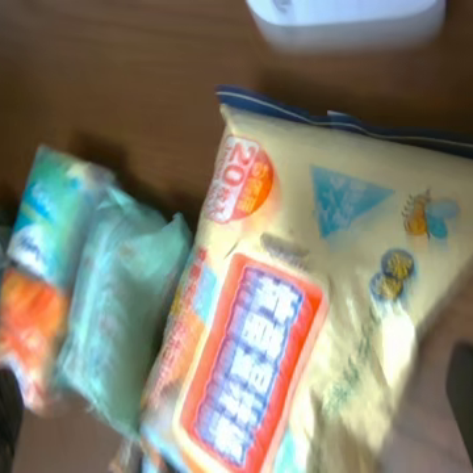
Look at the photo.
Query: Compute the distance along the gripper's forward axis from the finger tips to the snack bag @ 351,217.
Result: Approximately 73 millimeters.
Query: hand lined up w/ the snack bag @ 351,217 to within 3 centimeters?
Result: no
